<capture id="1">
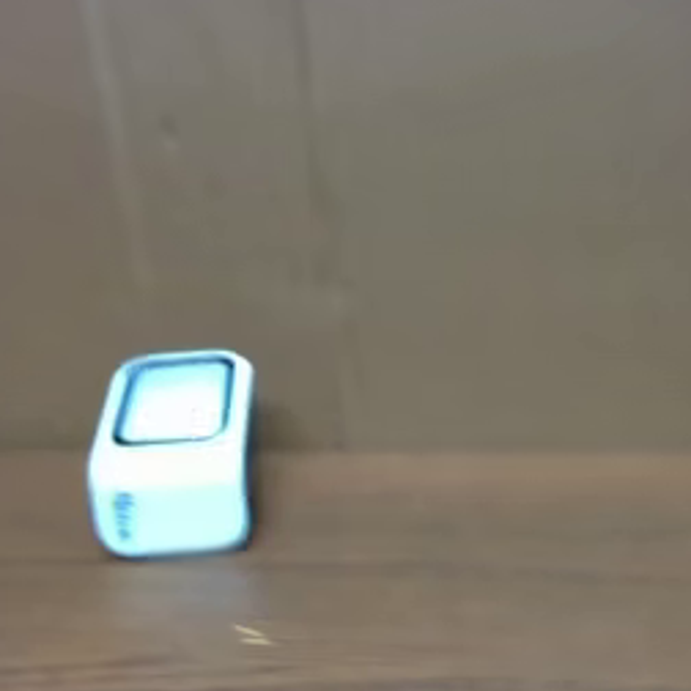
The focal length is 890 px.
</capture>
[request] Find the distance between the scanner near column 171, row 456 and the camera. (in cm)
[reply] approx. 52.2 centimeters
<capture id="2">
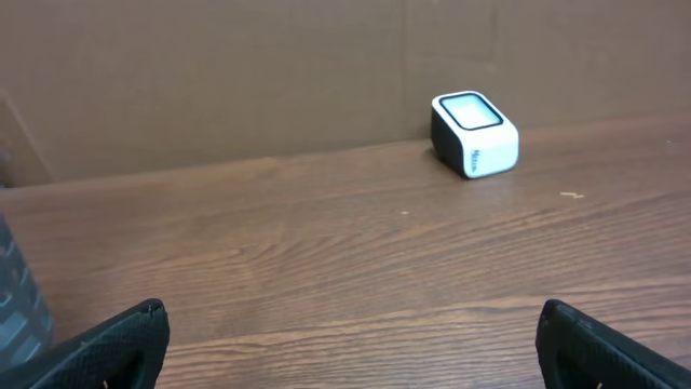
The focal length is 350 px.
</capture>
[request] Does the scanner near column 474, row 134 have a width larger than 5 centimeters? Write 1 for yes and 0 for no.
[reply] 1
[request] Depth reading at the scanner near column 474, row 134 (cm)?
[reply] approx. 47.2 centimeters
